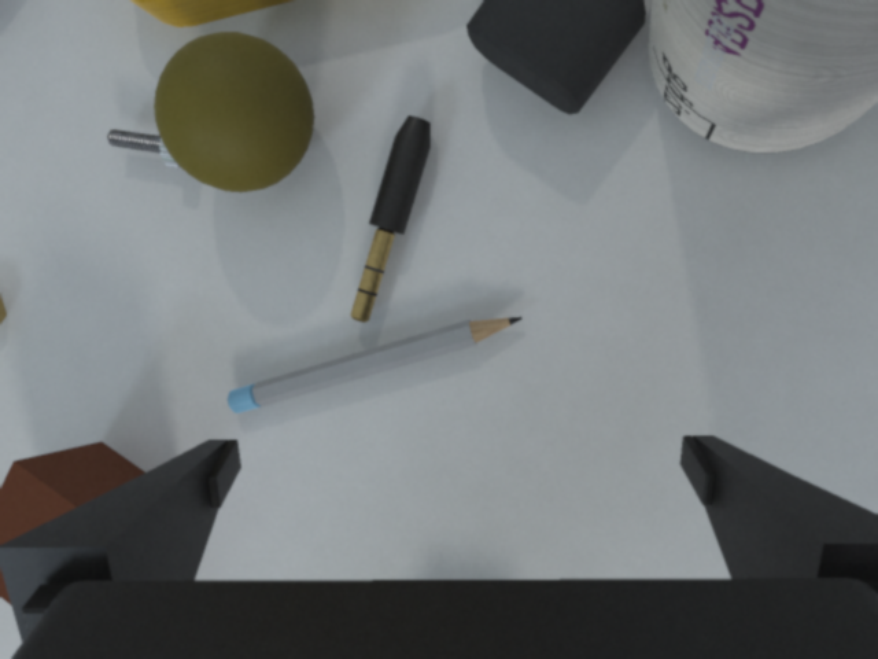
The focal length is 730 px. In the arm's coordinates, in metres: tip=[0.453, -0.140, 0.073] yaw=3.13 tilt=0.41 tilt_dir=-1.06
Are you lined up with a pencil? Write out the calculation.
Pencil: at (365, 363)
Where the gripper would land: (504, 415)
Error right in the picture ≈ -0.043 m
Error up in the picture ≈ 0.017 m
Picture right, in the arm's axes = (cos(yaw), sin(yaw)) = (cos(3.13), sin(3.13)) = (-1.000, 0.012)
Picture up, in the arm's axes = (-sin(yaw), cos(yaw)) = (-0.012, -1.000)
Move = error right × picture right + error up × picture up = -0.043 × (-1.000, 0.012) + 0.017 × (-0.012, -1.000) = (0.043, -0.018) m
Goal = tip + move = (0.453, -0.140) + (0.043, -0.018) = (0.496, -0.158) m
Distance to move = √(0.043² + (-0.018)²) = 0.047 m
Lined up (within 0.02 m)? 0.047 ≥ 0.02, so no
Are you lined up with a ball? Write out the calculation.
Ball: at (233, 111)
Where the gripper would land: (504, 415)
Error right in the picture ≈ -0.067 m
Error up in the picture ≈ 0.086 m
Picture right, in the arm's axes = (cos(yaw), sin(yaw)) = (cos(3.13), sin(3.13)) = (-1.000, 0.012)
Picture up, in the arm's axes = (-sin(yaw), cos(yaw)) = (-0.012, -1.000)
Move = error right × picture right + error up × picture up = -0.067 × (-1.000, 0.012) + 0.086 × (-0.012, -1.000) = (0.066, -0.087) m
Goal = tip + move = (0.453, -0.140) + (0.066, -0.087) = (0.519, -0.227) m
Distance to move = √(0.066² + (-0.087)²) = 0.109 m
Lined up (within 0.02 m)? 0.109 ≥ 0.02, so no
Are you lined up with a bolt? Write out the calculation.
Bolt: at (141, 144)
Where the gripper would land: (504, 415)
Error right in the picture ≈ -0.121 m
Error up in the picture ≈ 0.090 m
Picture right, in the arm's axes = (cos(yaw), sin(yaw)) = (cos(3.13), sin(3.13)) = (-1.000, 0.012)
Picture up, in the arm's axes = (-sin(yaw), cos(yaw)) = (-0.012, -1.000)
Move = error right × picture right + error up × picture up = -0.121 × (-1.000, 0.012) + 0.090 × (-0.012, -1.000) = (0.120, -0.091) m
Goal = tip + move = (0.453, -0.140) + (0.120, -0.091) = (0.573, -0.231) m
Distance to move = √(0.120² + (-0.091)²) = 0.151 m
Lined up (within 0.02 m)? 0.151 ≥ 0.02, so no
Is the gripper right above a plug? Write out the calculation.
Plug: at (393, 206)
Where the gripper would land: (504, 415)
Error right in the picture ≈ -0.032 m
Error up in the picture ≈ 0.064 m
Picture right, in the arm's axes = (cos(yaw), sin(yaw)) = (cos(3.13), sin(3.13)) = (-1.000, 0.012)
Picture up, in the arm's axes = (-sin(yaw), cos(yaw)) = (-0.012, -1.000)
Move = error right × picture right + error up × picture up = -0.032 × (-1.000, 0.012) + 0.064 × (-0.012, -1.000) = (0.031, -0.064) m
Goal = tip + move = (0.453, -0.140) + (0.031, -0.064) = (0.484, -0.204) m
Distance to move = √(0.031² + (-0.064)²) = 0.071 m
Lined up (within 0.02 m)? 0.071 ≥ 0.02, so no
